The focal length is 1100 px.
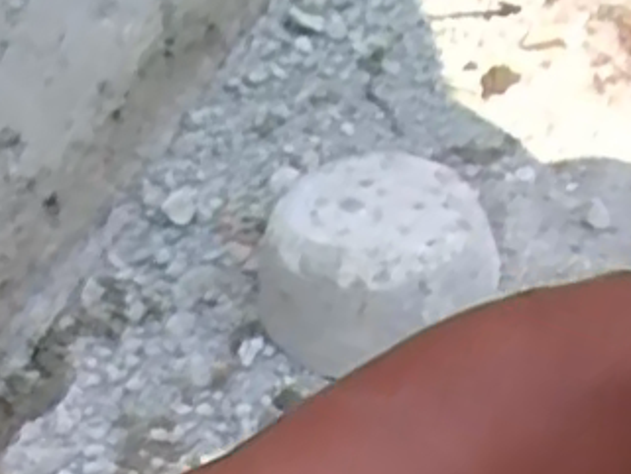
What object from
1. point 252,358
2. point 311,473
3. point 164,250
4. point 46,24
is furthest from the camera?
point 164,250

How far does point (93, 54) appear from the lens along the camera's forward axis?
2.648 ft

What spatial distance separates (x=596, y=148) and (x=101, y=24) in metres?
0.416

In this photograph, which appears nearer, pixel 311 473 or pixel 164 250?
pixel 311 473

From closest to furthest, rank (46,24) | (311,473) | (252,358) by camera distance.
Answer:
(311,473), (46,24), (252,358)

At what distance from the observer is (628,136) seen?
0.924 metres

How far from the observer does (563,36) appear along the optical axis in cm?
103.9

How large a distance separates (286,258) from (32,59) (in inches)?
8.53

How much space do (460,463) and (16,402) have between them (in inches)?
23.24

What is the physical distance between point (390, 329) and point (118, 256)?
262 mm

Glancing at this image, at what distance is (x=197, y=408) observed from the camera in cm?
79.9

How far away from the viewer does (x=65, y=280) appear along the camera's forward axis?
85.9 cm

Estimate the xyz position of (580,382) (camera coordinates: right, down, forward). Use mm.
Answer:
(66, 36, 271)

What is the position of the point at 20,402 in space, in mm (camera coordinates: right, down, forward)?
(-208, 117, 788)

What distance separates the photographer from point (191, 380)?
0.816 metres

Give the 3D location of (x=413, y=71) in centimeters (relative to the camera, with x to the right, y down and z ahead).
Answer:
(9.5, -15.9, 105.8)

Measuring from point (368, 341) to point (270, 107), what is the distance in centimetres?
35.7

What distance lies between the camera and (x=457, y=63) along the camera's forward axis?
104.1cm

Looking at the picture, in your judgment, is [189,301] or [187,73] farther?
[187,73]

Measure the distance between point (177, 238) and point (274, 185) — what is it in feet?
0.351

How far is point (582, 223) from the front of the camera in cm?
84.6

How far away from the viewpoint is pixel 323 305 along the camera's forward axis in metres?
0.770

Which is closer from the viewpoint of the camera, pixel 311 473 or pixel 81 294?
pixel 311 473
